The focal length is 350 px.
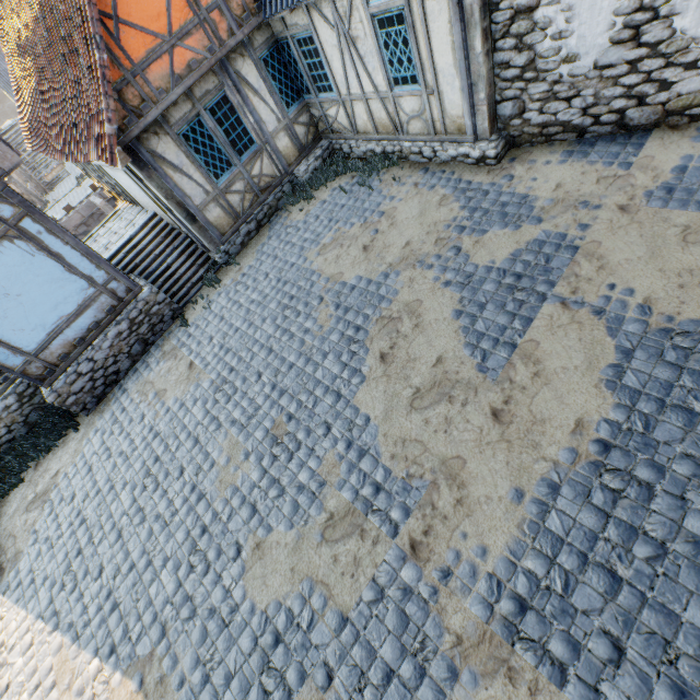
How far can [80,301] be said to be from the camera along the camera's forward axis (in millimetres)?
7656

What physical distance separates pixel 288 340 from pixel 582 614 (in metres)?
5.76

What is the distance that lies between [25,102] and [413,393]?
44.8 feet

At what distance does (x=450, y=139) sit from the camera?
24.7ft

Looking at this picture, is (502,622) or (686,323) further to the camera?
(686,323)

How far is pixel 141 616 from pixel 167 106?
889 cm

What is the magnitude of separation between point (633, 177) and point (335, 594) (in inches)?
307

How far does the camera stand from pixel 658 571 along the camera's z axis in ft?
11.1

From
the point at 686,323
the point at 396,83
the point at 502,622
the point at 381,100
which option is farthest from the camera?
the point at 381,100

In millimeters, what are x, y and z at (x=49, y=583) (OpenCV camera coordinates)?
(-5385, 4188, 6277)

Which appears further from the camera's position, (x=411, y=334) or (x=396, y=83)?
(x=396, y=83)

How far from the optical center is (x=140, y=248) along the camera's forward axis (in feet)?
30.5

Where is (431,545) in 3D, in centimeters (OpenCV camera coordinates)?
(99, 238, 426)

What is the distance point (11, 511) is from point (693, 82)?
49.7 ft

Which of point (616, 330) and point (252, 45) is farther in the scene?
point (252, 45)

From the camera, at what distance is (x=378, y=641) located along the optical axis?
3982 millimetres

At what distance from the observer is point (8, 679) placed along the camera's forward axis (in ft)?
18.4

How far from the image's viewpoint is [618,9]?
5078mm

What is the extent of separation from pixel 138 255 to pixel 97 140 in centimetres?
343

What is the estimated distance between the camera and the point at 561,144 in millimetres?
6809

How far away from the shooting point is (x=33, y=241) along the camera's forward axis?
6.73 meters

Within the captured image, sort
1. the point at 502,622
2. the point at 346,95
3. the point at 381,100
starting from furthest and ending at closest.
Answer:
the point at 346,95, the point at 381,100, the point at 502,622

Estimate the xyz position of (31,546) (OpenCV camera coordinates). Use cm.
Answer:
(-632, 389, 694)
